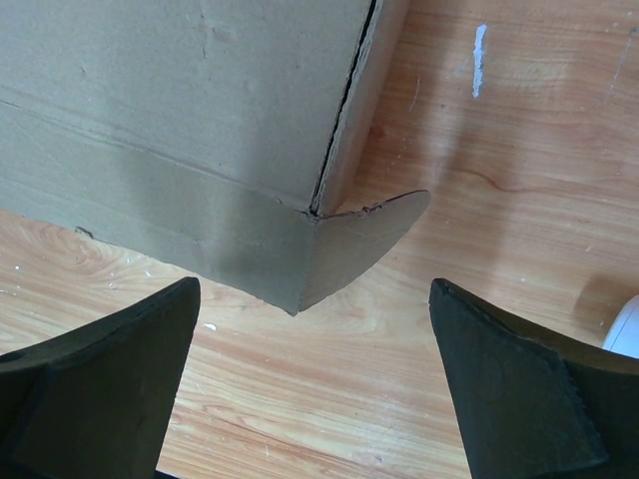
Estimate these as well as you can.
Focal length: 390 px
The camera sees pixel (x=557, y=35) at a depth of 14 cm.
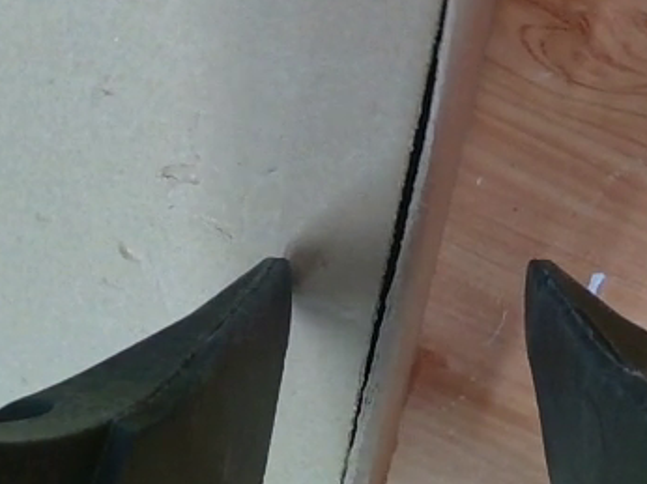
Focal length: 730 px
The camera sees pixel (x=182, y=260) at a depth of 19 cm.
